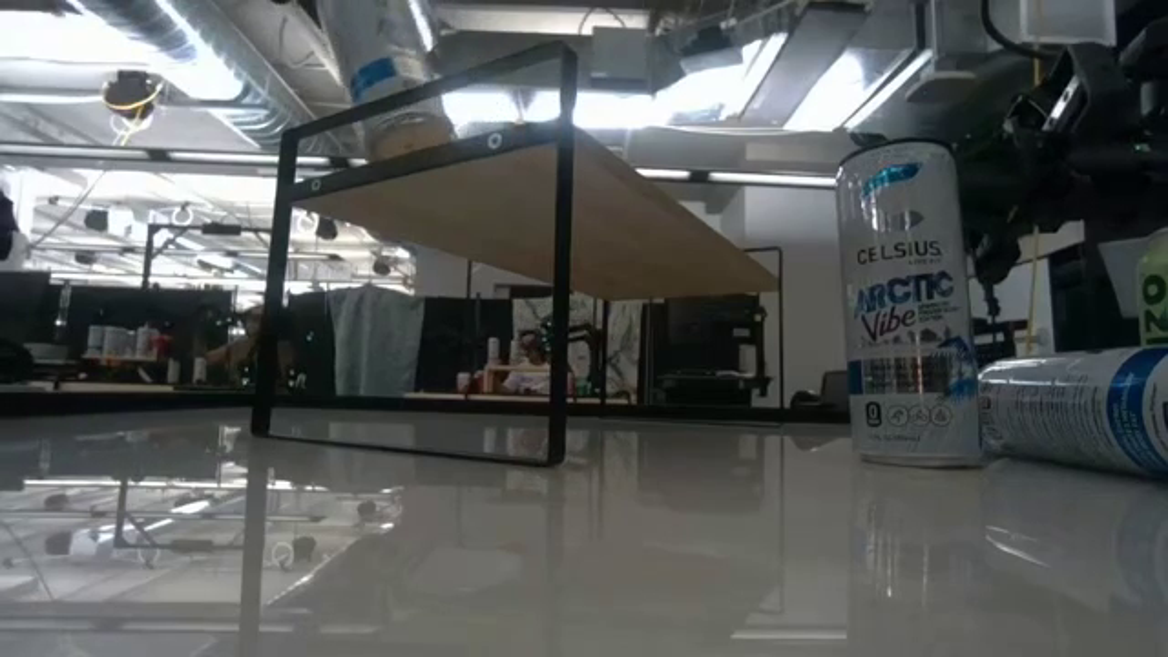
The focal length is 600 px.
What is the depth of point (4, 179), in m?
0.41
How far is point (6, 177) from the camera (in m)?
0.41
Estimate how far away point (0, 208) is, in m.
0.41
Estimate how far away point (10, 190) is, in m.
0.41
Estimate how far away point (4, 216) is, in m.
0.41
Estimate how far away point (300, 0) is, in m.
0.42
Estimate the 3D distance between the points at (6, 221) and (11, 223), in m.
0.004
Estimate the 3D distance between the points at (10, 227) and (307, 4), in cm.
25.5
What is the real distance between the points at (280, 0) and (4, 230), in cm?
25.9
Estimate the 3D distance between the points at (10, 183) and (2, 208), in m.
0.02
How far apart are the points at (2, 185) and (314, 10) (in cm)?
24.4
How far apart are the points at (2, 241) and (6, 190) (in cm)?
3.5
